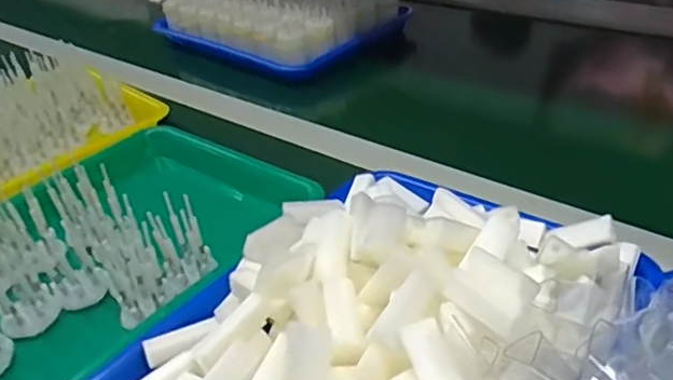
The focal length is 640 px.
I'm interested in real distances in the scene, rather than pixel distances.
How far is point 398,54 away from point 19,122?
477 millimetres

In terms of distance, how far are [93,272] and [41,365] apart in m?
0.071

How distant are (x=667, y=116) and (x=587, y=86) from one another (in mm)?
199

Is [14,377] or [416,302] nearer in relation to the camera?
[416,302]

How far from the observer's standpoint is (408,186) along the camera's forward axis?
0.522 m

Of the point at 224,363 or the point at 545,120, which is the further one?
the point at 545,120

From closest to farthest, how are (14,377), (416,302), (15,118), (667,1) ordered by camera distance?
(416,302)
(14,377)
(15,118)
(667,1)

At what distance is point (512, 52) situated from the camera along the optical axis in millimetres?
1861

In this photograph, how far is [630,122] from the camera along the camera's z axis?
1.537m

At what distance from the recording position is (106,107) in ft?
2.281

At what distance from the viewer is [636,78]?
150.2 cm

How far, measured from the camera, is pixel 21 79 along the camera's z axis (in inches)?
28.93

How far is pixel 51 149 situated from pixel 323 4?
369mm

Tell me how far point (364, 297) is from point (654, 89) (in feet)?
4.540

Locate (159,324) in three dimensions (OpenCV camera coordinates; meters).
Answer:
(-0.113, 0.086, 0.414)

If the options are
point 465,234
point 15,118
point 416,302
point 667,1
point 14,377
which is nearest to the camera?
point 416,302

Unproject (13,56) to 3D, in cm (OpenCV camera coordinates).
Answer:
(-36.7, -15.2, 73.5)

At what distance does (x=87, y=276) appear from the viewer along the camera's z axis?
47.7 cm

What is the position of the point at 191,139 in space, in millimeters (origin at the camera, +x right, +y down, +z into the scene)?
(-157, -55, 698)

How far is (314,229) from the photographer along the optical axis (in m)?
0.411

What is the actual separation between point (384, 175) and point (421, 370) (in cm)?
22.4

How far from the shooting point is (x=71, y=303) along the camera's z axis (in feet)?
1.542

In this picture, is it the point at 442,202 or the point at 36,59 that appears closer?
the point at 442,202
